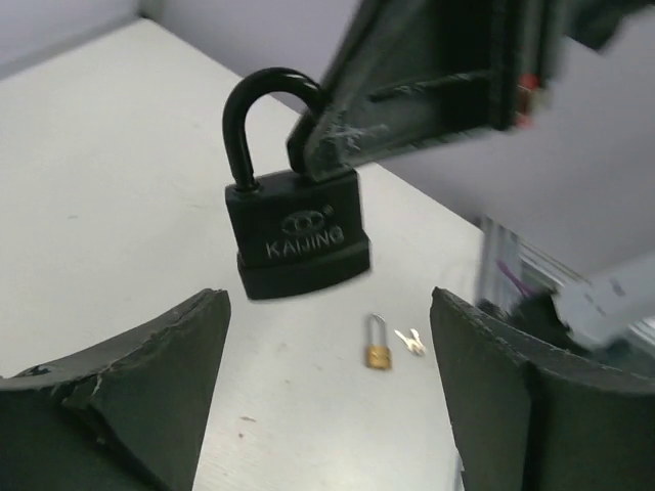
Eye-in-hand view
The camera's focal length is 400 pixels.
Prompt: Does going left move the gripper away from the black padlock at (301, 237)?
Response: No.

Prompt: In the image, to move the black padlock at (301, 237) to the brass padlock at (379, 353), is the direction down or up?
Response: Down.

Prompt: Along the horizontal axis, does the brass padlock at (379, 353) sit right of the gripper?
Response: Yes.

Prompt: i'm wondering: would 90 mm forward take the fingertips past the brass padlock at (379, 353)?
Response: No.

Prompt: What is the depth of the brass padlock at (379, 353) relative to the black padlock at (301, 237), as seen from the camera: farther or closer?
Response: Farther.

